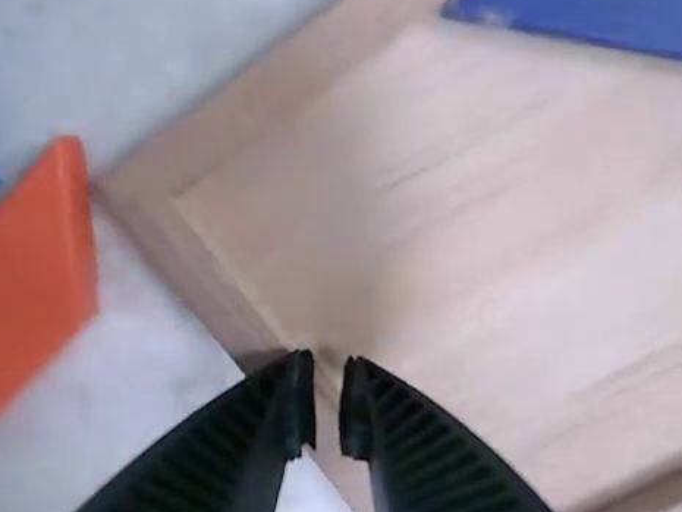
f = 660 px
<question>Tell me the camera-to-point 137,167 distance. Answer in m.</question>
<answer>0.111 m or so.</answer>
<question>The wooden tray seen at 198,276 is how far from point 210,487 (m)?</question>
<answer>It's about 0.039 m.</answer>
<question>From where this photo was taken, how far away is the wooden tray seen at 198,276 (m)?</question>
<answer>Its depth is about 0.117 m.</answer>
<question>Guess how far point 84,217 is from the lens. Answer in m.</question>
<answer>Roughly 0.111 m from the viewpoint.</answer>
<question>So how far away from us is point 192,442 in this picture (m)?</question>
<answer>It's about 0.099 m away.</answer>
